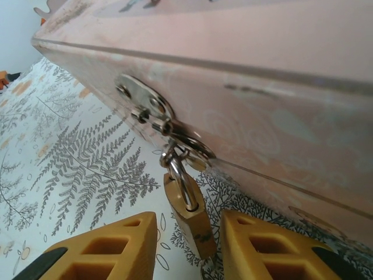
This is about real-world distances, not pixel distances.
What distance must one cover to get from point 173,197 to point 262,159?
4.2cm

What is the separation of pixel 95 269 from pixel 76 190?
0.13 meters

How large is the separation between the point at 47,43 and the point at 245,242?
0.377 feet

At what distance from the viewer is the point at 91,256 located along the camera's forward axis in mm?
60

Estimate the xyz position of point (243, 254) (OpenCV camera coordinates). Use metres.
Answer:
(0.015, 0.031, 0.061)

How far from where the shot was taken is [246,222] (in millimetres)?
81

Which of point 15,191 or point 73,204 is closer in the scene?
point 73,204

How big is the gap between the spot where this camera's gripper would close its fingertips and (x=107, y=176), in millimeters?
95

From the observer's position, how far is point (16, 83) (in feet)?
1.52

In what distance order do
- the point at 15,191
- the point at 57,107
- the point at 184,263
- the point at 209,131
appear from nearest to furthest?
the point at 209,131 < the point at 184,263 < the point at 15,191 < the point at 57,107

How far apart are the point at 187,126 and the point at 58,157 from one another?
0.655 ft

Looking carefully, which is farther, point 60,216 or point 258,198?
point 60,216

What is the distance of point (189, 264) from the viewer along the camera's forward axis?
0.11 metres

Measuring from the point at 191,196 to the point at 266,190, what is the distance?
0.02m

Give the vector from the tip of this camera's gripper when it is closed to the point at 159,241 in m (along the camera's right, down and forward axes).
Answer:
(-0.015, 0.019, 0.026)

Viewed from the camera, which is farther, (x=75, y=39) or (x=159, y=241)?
(x=159, y=241)

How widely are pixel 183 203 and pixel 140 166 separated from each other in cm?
8.3

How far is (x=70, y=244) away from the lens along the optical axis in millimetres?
66

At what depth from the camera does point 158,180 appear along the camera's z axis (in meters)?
0.14

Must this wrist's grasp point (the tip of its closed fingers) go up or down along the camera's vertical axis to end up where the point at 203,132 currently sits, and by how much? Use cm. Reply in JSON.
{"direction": "up", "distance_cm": 3.6}

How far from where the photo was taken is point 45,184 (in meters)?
0.20

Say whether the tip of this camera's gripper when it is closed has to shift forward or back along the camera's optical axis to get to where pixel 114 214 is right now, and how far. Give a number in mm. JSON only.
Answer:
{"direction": "forward", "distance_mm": 51}

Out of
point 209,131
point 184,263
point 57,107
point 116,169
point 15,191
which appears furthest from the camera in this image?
point 57,107

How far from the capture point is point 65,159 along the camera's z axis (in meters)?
0.21

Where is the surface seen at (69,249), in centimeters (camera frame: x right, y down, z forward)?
(-3.3, 3.1, 6.3)

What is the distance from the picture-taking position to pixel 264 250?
74mm

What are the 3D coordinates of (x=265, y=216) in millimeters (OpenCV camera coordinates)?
(35, 34, 101)
